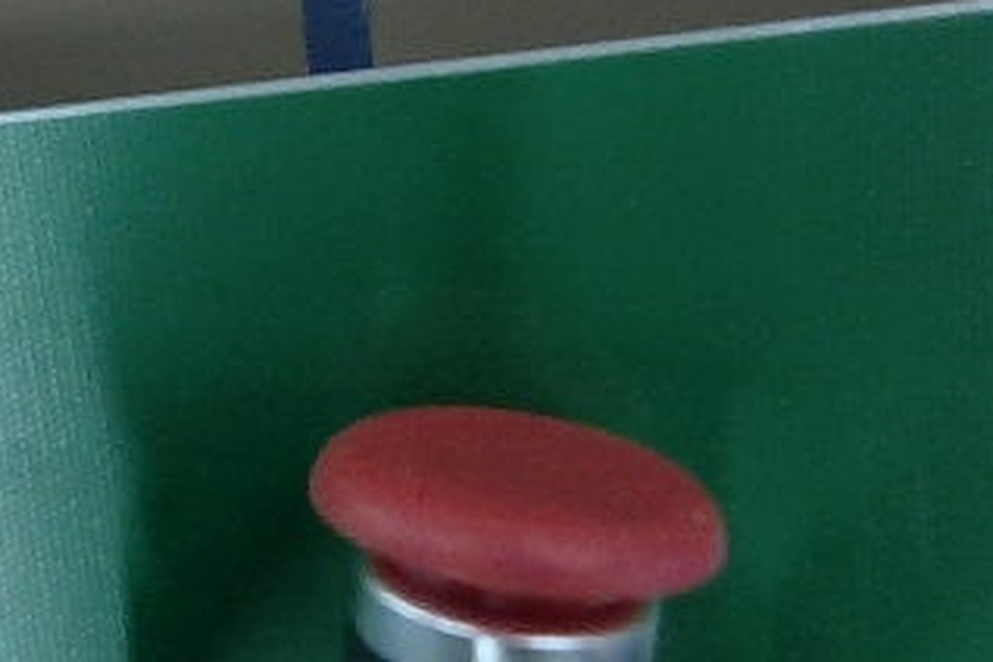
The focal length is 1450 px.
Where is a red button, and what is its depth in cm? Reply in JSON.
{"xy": [501, 519], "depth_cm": 13.7}
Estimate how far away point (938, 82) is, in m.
0.150
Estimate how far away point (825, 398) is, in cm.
15.6
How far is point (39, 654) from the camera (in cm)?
16.5
